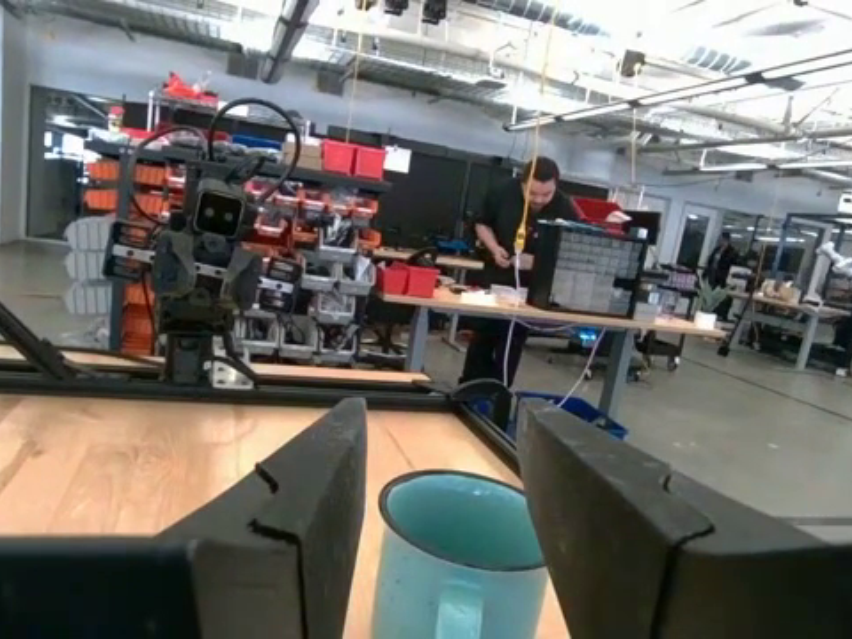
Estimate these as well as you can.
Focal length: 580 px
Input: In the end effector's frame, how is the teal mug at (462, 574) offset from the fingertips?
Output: The gripper should go 1.1 inches to the right, 6.6 inches down and 5.2 inches forward.
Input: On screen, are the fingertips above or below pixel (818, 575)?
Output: In the shot, the fingertips are above pixel (818, 575).
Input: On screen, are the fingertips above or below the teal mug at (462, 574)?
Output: In the photo, the fingertips are above the teal mug at (462, 574).
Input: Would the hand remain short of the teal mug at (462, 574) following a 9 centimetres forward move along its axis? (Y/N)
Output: Y
